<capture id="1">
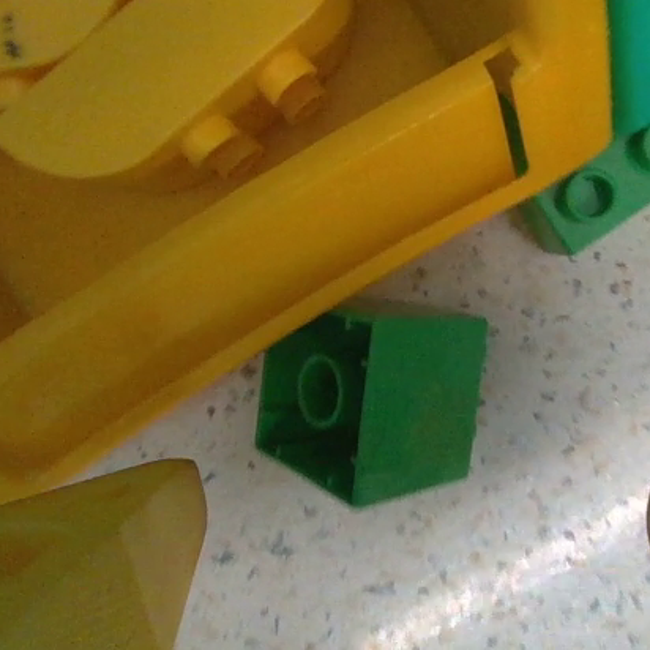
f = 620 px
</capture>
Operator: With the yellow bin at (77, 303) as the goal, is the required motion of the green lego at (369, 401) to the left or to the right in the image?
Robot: left
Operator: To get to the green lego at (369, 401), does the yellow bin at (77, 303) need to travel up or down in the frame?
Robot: down
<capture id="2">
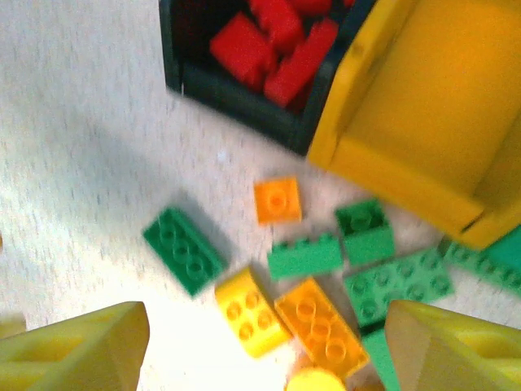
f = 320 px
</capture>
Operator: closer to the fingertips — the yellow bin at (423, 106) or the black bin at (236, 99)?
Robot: the black bin
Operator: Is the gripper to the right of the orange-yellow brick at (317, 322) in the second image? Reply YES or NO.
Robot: NO
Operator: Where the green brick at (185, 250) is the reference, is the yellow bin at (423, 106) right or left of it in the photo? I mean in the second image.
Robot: right
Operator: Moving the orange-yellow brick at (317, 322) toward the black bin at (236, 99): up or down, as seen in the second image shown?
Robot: up
